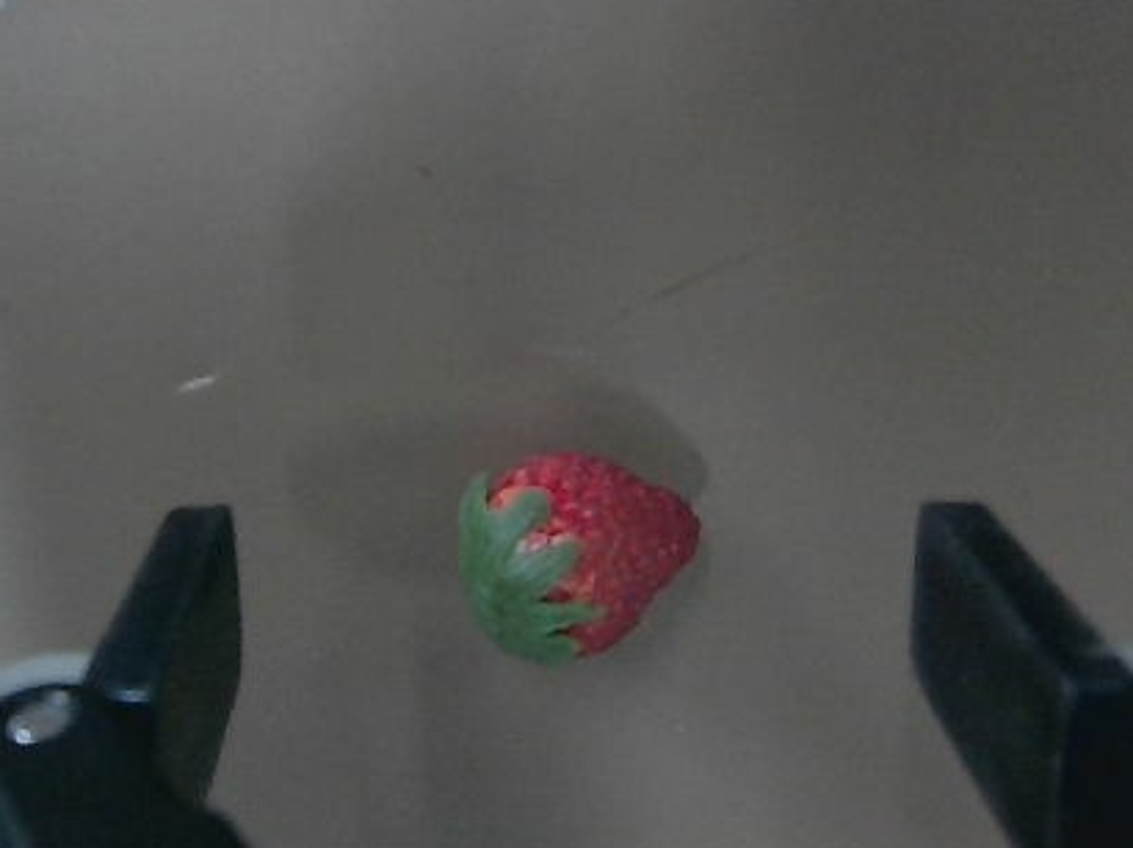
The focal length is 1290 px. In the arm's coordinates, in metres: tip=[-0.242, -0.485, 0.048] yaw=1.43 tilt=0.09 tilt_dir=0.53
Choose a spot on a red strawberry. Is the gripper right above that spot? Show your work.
Red strawberry: at (573, 542)
Spot straight below the gripper: (540, 391)
Offset right in the image: about 0.003 m
Offset up in the image: about -0.017 m
Image right, in the arm's axes = (cos(yaw), sin(yaw)) = (cos(1.43), sin(1.43)) = (0.140, 0.990)
Image up, in the arm's axes = (-sin(yaw), cos(yaw)) = (-0.990, 0.140)
Move = offset right * image right + offset up * image up = 0.003 * (0.140, 0.990) + (-0.017) * (-0.990, 0.140) = (0.017, 0.001) m
Target = tip + move = (-0.242, -0.485) + (0.017, 0.001) = (-0.225, -0.484) m
Length of the move = sqrt(0.017^2 + 0.001^2) = 0.017 m
Lined up (within 0.02 m)? 0.017 < 0.02, so yes
